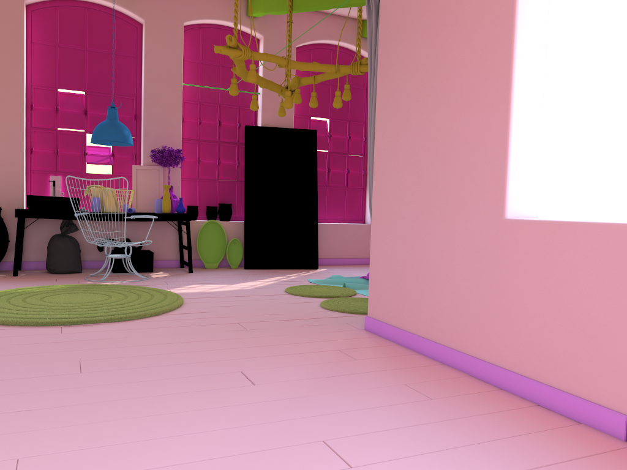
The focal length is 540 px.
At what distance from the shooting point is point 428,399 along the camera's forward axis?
275 centimetres

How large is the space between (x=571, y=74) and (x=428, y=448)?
91.8 inches

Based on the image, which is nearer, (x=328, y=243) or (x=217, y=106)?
(x=217, y=106)

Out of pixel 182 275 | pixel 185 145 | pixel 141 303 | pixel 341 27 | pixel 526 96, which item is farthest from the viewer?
pixel 341 27

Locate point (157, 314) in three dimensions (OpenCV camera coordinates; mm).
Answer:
(-1322, 617, 4590)

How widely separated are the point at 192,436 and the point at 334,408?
0.70 metres

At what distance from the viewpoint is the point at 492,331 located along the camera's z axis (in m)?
3.04

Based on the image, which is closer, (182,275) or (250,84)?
(182,275)

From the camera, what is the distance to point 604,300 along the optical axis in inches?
94.8

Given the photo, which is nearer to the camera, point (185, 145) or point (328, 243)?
point (185, 145)

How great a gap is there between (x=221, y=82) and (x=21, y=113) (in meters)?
2.84

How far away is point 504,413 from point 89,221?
21.3 ft

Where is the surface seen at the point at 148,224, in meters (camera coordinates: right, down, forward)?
(-2.40, -0.24, 7.89)

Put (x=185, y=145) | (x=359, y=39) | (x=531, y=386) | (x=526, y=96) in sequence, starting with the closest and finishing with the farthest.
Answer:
(x=531, y=386) < (x=526, y=96) < (x=359, y=39) < (x=185, y=145)

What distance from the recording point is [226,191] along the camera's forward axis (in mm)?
8558

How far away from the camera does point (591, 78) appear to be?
3266 millimetres

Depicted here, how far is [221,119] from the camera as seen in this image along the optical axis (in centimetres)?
845

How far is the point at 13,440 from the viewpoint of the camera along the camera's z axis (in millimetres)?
2122

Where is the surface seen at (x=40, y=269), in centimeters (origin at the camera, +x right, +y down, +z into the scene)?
(-368, 38, 732)

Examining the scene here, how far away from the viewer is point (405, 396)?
9.14 feet

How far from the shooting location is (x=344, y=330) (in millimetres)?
4241

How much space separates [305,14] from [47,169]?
457 centimetres

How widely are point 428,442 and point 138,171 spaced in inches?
257
